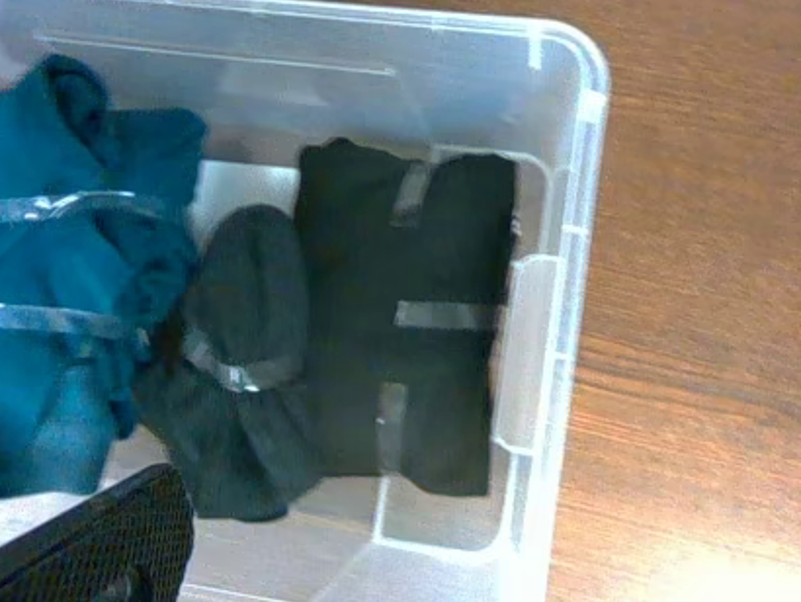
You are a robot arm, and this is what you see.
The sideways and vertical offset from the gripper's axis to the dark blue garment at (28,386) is 240 millimeters left and 120 millimeters down.
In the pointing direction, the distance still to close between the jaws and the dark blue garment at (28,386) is 197 millimeters.
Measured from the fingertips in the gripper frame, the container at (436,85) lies 29 millimeters left, 21 millimeters up and 264 millimeters forward.
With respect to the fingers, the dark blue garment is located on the left.
